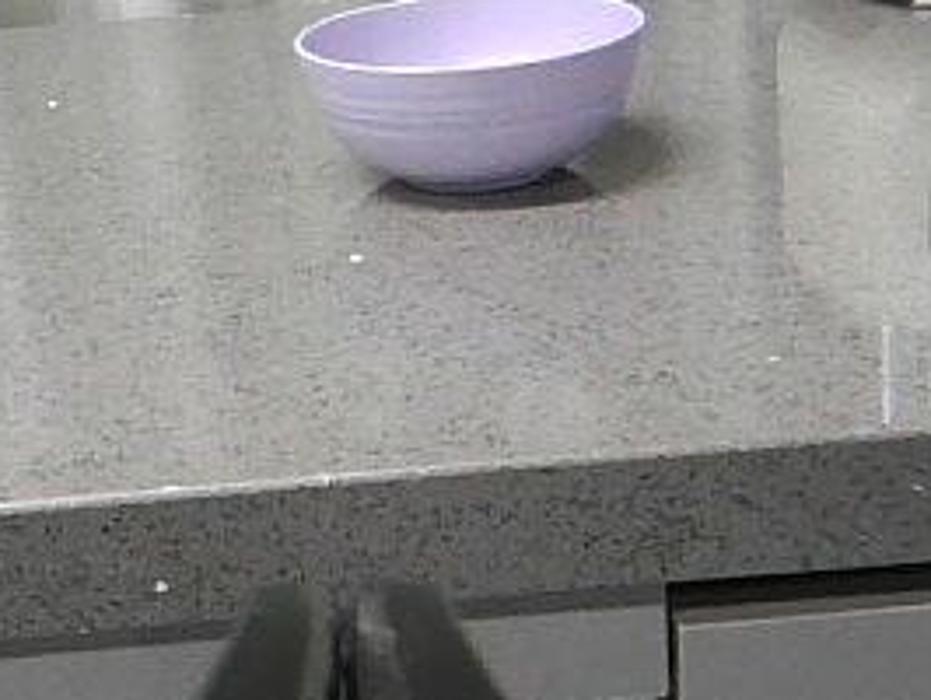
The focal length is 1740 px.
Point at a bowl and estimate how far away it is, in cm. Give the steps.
Position in the image: (456, 89)
Opposite edges: (313, 91), (628, 91)
Span in the image = 628 - 313 = 315 px
Physical span ≈ 11.7 cm
Depth = focal length × physical span / span in the image = 1740 × 11.7 / 315 = 64.6 cm
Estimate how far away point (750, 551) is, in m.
0.46
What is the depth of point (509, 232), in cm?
61.9
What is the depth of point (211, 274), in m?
0.60
